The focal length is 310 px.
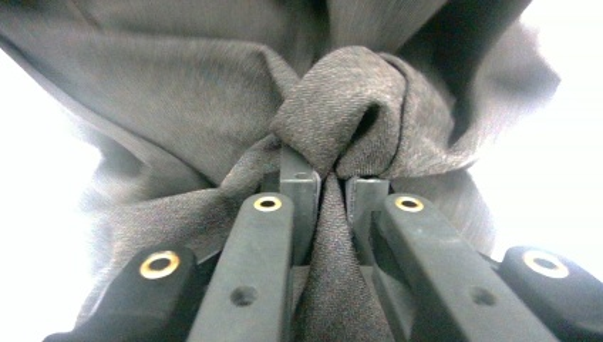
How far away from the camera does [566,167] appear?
0.564 feet

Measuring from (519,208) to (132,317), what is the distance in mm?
171

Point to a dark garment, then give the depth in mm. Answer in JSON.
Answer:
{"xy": [214, 107], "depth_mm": 132}

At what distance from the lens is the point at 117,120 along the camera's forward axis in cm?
14.0

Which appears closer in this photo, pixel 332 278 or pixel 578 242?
pixel 332 278

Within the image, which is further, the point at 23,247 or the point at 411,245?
the point at 23,247

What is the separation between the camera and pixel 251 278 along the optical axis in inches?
2.21

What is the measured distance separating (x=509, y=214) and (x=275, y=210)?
0.434ft

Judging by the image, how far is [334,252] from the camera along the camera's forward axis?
0.09m

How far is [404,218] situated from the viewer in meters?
0.07

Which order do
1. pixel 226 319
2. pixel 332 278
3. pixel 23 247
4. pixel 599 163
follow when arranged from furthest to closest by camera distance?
pixel 599 163, pixel 23 247, pixel 332 278, pixel 226 319

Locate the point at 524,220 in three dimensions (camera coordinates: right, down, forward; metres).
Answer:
(0.108, 0.024, 0.149)

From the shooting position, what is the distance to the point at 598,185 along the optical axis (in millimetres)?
166

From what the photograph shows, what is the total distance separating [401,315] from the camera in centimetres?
6.7

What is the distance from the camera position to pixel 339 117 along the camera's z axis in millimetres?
87

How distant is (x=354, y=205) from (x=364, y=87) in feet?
0.11

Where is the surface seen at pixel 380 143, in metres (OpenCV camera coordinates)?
(0.022, -0.008, 0.087)

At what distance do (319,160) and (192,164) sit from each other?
0.07 m
